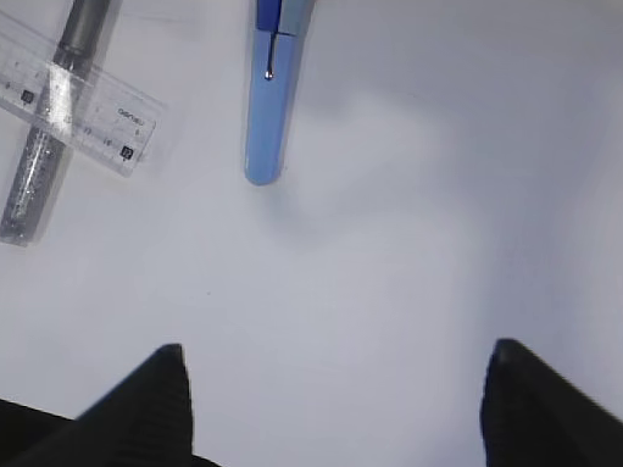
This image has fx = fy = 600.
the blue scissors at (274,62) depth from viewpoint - 271 mm.
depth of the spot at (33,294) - 317 mm.
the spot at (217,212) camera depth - 296 mm.
